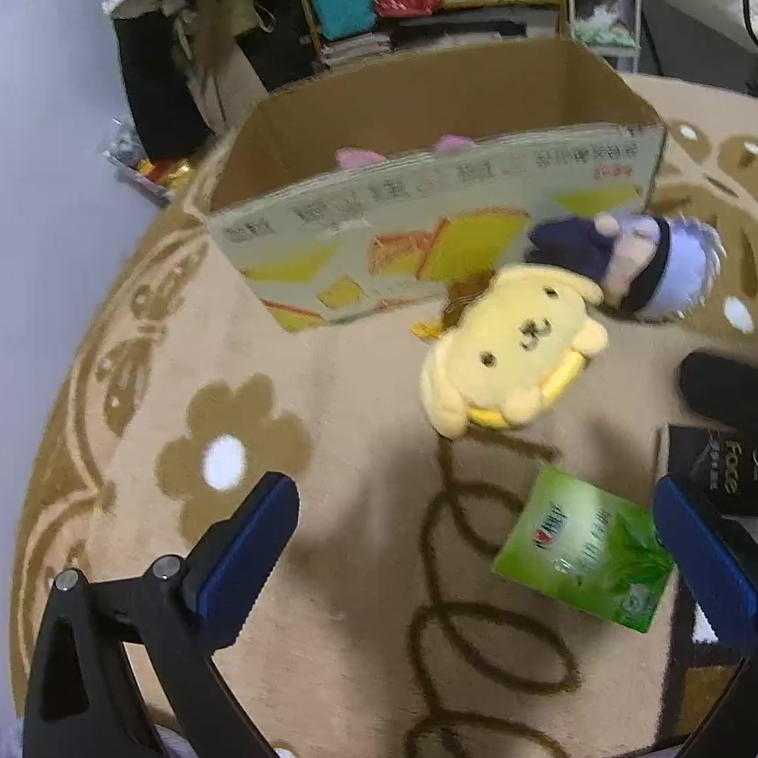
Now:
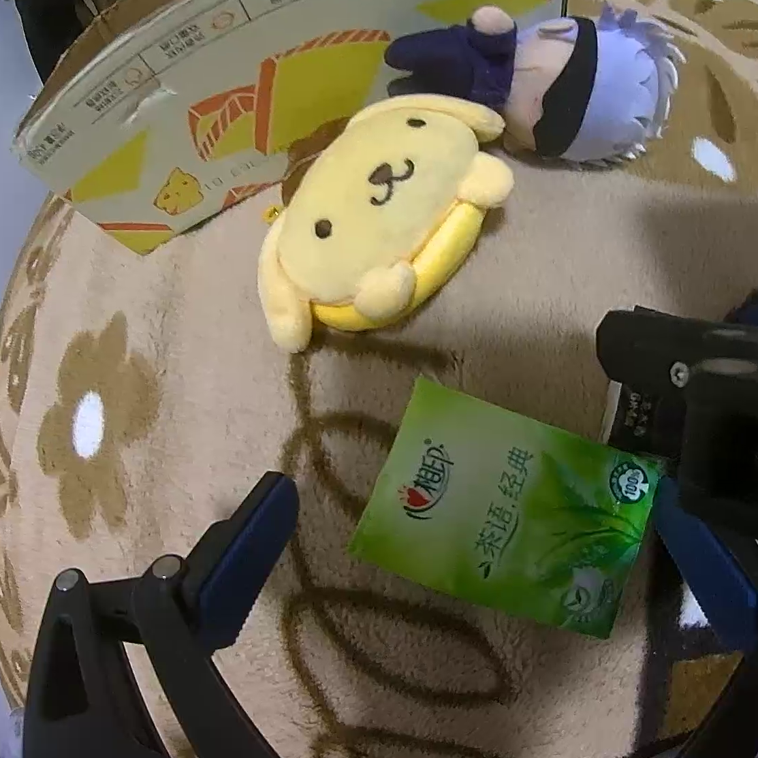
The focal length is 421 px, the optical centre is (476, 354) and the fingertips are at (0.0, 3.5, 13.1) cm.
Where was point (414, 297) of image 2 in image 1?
[540, 410]
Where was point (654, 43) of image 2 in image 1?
[707, 240]
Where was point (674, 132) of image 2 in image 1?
[713, 296]
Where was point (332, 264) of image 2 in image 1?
[491, 384]
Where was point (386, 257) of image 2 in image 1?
[526, 383]
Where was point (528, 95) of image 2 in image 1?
[620, 274]
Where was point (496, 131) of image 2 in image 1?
[597, 300]
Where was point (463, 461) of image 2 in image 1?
[571, 516]
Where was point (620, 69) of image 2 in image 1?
[682, 261]
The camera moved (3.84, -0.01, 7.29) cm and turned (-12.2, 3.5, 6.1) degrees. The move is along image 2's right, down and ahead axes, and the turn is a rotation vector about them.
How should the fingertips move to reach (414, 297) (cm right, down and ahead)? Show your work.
Match in image 1: (540, 410)
Lens distortion: small
Without the rotation = (540, 410) rotated by (12.2, -3.5, -6.1) degrees = (514, 314)
Disparity in x = 514 - 414 = 100 px
Pixels from centre = 514 - 476 = 38 px
Depth = (focal length * move right - pixels from centre * move ahead) / disparity = (421 * 3.84 - 38 * 7.29) / 100 = (1616.64 - 277.02) / 100 = 1339.62 / 100 = 13.4 cm
Right of the camera = (x - centre x) * depth / focal length = (414 - 476) * 13.4 / 421 = -2.0 cm
Down from the camera = (y - centre y) * depth / focal length = (297 - 354) * 13.4 / 421 = -1.8 cm
Offset = (right, down, depth) - fingertips = (-2.0, -1.8, 13.4) - (0.0, 3.5, 13.1) = (-2.0, -5.3, 0.3) cm
If I closed now, would that point be between the fingertips? no
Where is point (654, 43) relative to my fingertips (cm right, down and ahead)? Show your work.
Match in image 1: (707, 240)
Lens distortion: too large to triangulate
Estimated depth: about 11.4 cm
Right of the camera: about 6.6 cm
Down from the camera: about -11.6 cm
Offset = (right, down, depth) - fingertips = (6.6, -11.6, 11.4) - (0.0, 3.5, 13.1) = (6.6, -15.1, -1.7) cm
If I closed now, would that point be between the fingertips? no
